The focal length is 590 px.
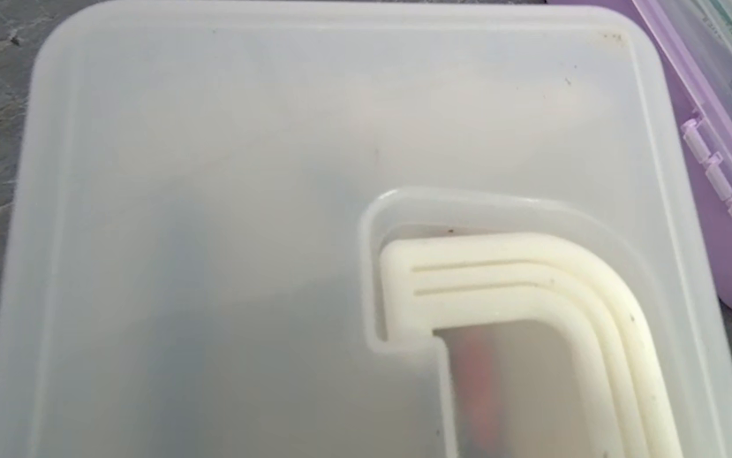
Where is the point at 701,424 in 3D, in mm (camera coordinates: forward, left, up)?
(111, -69, -39)

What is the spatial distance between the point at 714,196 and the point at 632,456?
0.135 meters

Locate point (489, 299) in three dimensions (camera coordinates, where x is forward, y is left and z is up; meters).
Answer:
(0.121, -0.026, -0.014)

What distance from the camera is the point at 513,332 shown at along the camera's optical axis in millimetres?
125

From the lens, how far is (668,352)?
0.379 feet

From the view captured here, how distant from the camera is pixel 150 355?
0.126 meters

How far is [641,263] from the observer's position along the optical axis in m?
0.122

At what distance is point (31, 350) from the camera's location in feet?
0.409

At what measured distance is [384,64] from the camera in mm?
140

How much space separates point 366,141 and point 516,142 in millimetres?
33

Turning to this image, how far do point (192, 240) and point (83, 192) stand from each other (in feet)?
0.070

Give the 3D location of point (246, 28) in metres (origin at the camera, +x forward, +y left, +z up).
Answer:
(0.145, 0.024, 0.042)

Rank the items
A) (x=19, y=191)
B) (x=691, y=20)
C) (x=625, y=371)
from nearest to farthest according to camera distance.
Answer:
(x=625, y=371) < (x=19, y=191) < (x=691, y=20)

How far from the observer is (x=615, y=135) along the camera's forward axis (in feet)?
0.430

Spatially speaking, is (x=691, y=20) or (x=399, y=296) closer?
(x=399, y=296)

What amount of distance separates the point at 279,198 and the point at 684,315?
90mm

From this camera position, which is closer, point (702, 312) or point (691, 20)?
point (702, 312)

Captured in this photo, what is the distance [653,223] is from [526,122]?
0.121 ft

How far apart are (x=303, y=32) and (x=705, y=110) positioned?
0.488 ft

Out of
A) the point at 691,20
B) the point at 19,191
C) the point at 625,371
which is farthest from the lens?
the point at 691,20

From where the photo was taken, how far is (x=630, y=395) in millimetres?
114

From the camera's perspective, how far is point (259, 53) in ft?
0.471
